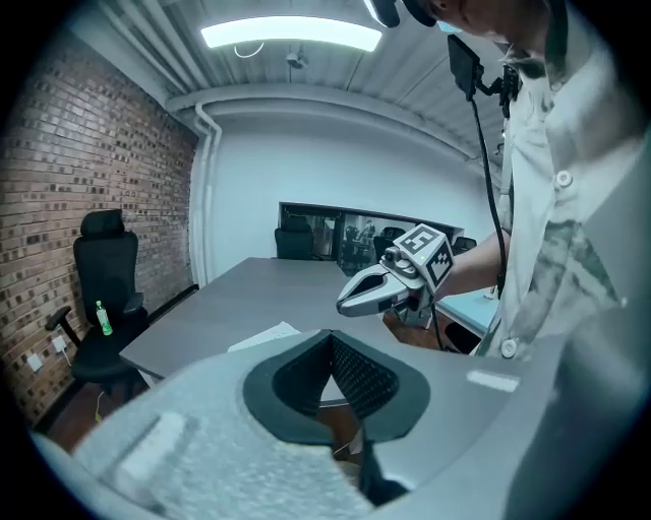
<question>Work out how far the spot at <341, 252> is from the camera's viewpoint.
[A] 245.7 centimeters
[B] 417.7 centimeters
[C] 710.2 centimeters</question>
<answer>[A]</answer>
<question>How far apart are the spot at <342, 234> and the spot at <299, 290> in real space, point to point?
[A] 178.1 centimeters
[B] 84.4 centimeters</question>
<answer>[A]</answer>
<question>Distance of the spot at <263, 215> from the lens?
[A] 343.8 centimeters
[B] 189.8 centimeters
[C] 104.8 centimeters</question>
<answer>[B]</answer>
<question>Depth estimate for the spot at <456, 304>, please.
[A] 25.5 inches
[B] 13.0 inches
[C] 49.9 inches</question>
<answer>[A]</answer>
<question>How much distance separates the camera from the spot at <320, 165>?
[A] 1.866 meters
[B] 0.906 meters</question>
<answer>[A]</answer>
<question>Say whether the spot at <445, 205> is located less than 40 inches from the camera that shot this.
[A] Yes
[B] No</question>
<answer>[B]</answer>
